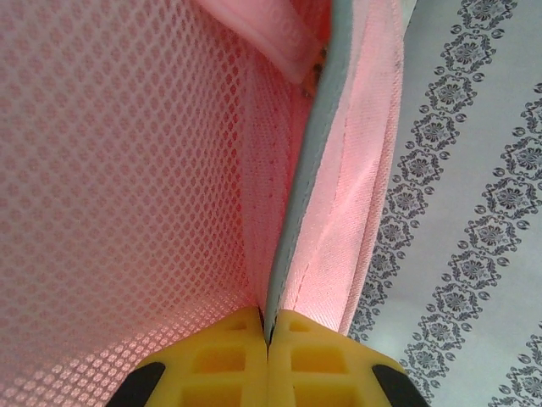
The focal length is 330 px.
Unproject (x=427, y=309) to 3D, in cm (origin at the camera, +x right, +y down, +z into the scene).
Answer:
(27.2, 17.4, 55.5)

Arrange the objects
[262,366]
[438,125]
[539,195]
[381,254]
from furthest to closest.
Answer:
[381,254], [438,125], [539,195], [262,366]

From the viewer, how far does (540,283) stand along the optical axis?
460 mm

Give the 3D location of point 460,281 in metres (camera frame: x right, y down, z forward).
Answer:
(0.307, 0.119, 0.521)

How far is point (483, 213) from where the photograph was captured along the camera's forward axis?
495 millimetres

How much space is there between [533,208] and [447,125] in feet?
0.543

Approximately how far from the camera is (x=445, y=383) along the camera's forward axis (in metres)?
0.548

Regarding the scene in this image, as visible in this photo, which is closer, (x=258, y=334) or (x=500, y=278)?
(x=258, y=334)

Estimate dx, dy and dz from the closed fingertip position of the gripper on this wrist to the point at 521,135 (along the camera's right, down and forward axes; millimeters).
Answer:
(356, -133, 366)

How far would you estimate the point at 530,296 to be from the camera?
1.536 feet

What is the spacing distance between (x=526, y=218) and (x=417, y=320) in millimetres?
232

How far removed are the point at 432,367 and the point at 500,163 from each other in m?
0.349

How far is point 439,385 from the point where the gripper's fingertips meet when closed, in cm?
60.6

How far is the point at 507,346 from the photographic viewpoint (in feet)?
1.608

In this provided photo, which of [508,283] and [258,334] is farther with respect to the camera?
[508,283]

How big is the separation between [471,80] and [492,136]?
8.8cm

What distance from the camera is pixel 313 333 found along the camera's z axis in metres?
0.076

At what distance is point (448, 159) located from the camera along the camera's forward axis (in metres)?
0.517

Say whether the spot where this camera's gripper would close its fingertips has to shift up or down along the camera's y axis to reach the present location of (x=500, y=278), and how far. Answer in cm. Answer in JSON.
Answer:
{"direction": "down", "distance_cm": 7.3}

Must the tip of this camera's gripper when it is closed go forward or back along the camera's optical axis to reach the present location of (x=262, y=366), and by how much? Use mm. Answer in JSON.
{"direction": "back", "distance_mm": 30}

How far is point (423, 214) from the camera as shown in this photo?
545 millimetres

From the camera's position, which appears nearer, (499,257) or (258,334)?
(258,334)

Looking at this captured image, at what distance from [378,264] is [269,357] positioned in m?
0.573

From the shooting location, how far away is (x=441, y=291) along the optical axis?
1.770ft

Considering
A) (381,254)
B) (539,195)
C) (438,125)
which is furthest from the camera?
(381,254)

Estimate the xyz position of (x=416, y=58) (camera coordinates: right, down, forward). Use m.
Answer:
(0.242, -0.237, 0.531)

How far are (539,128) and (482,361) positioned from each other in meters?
0.355
